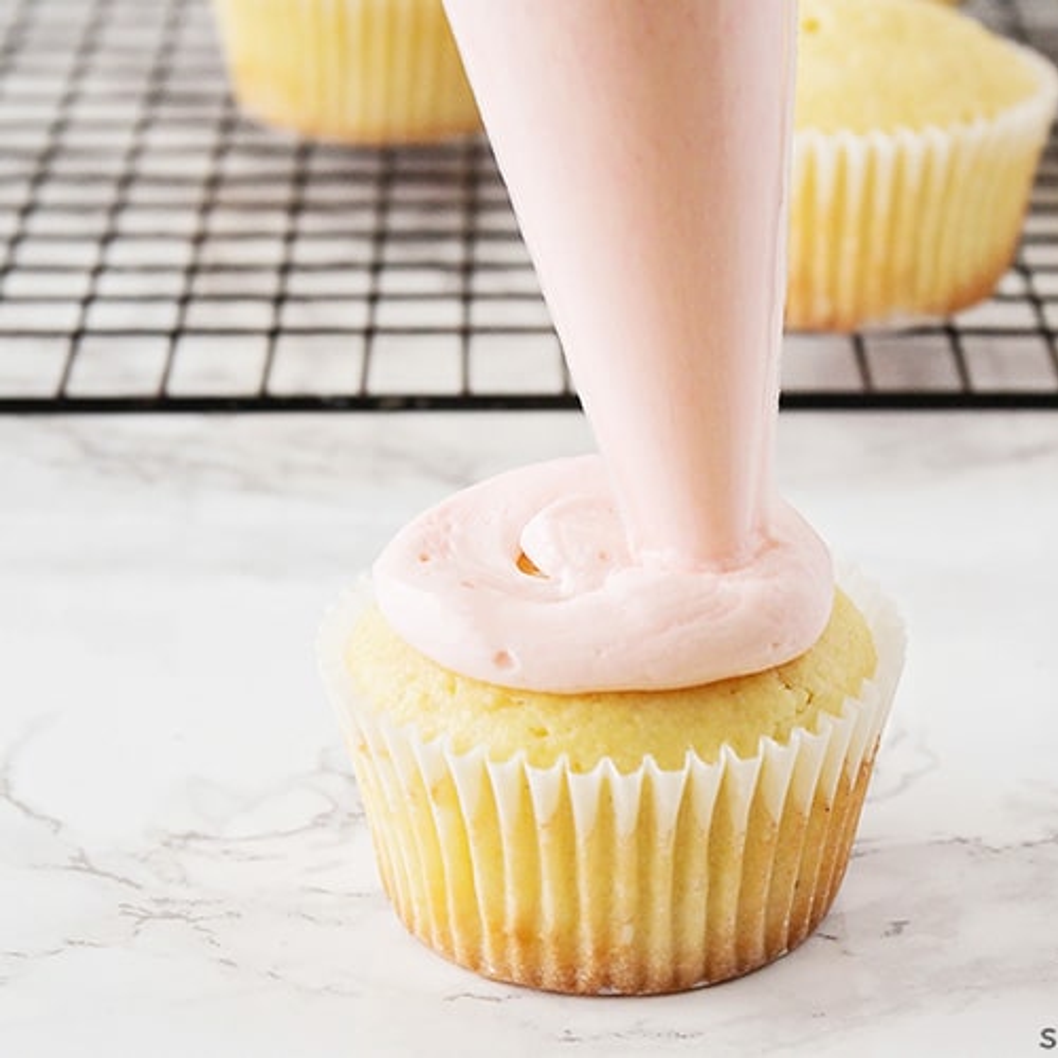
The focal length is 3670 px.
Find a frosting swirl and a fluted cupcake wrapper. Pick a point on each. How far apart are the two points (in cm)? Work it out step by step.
Frosting swirl: pixel (591, 591), depth ~ 44.1 cm
Fluted cupcake wrapper: pixel (616, 843), depth ~ 44.3 cm
Gap across the image ~ 3.1 cm
Depth gap = 44.3 - 44.1 = 0.2 cm
Distance = sqrt(gap across the image**2 + depth gap**2) = sqrt(3.1**2 + 0.2**2) = 3.1 cm
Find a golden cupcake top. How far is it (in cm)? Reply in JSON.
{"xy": [612, 712], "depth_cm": 43.9}
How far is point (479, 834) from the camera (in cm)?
44.7
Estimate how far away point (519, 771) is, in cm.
43.7
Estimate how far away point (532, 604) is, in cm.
44.0
